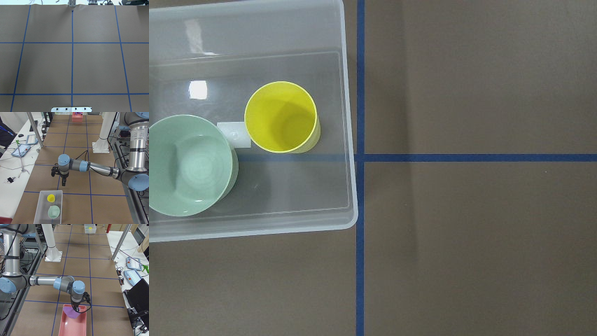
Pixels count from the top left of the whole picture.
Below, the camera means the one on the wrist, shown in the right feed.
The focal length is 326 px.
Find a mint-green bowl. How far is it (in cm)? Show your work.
Position in the image: (189, 164)
Edges: (194, 115), (194, 215)
Span in pixels = 215 - 115 = 100 px
Physical span ~ 12.0 cm
Distance = focal length * physical span / span in pixels = 326 * 12.0 / 100 = 39.1 cm
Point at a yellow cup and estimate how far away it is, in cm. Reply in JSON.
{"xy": [280, 117], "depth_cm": 41.7}
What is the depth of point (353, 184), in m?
0.326
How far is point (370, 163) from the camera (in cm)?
42.4
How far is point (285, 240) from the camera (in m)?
0.417
